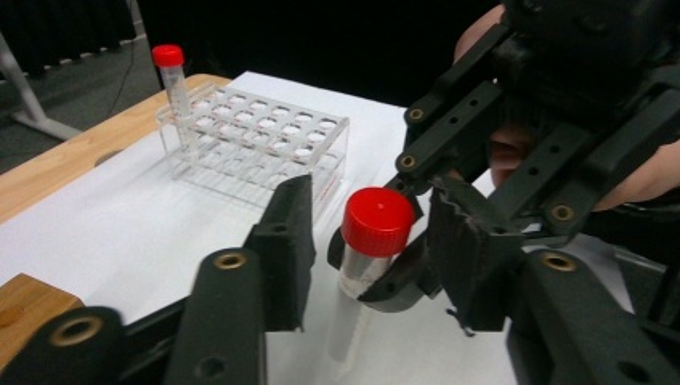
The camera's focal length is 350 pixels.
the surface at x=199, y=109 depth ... 12.5 in
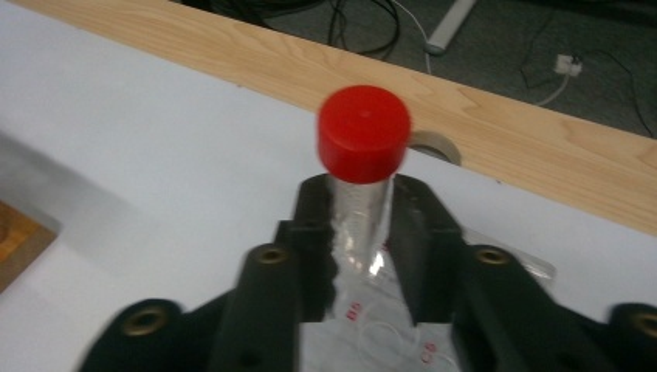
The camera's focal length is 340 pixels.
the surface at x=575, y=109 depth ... 41.0 in
